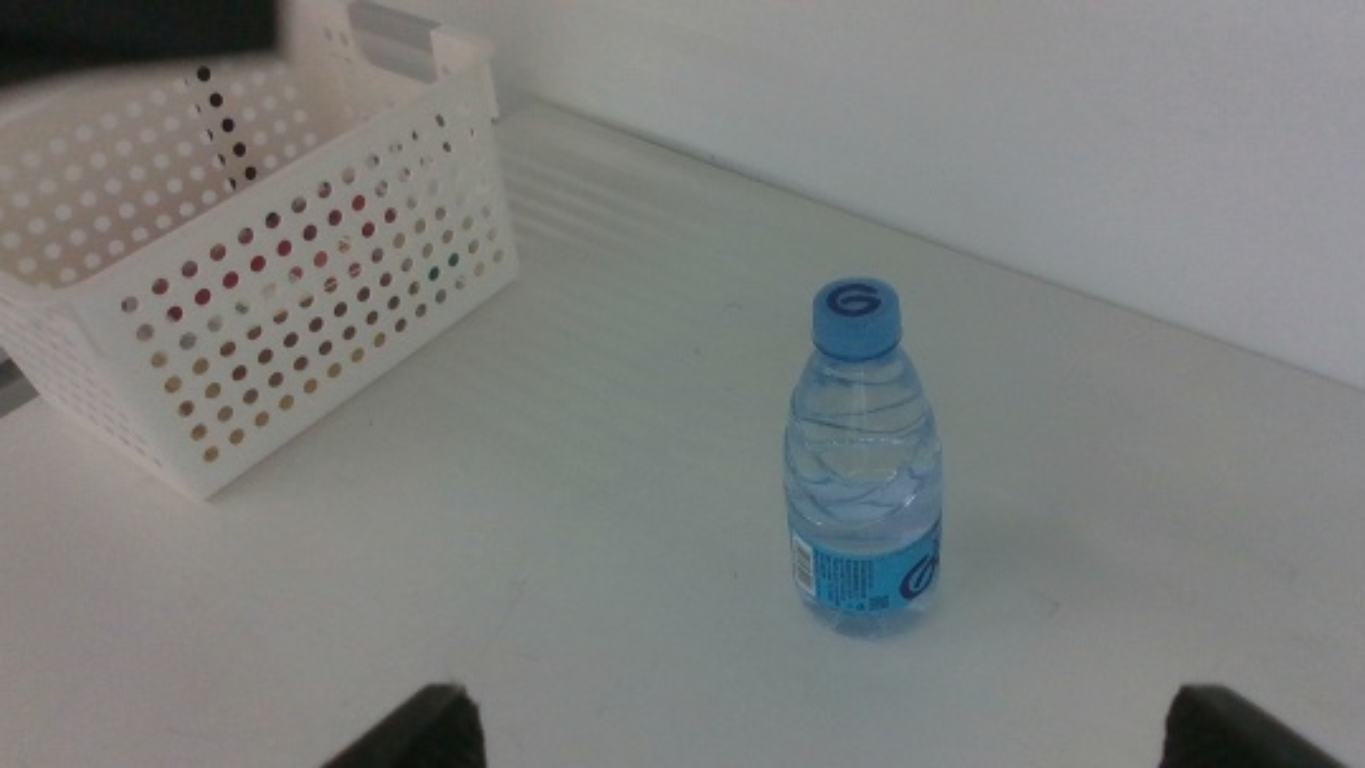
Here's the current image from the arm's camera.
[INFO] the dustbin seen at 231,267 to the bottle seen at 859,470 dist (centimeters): 31.3
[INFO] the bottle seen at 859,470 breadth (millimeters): 62
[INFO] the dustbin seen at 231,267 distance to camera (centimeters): 53.3
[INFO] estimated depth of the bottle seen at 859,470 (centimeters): 43.8
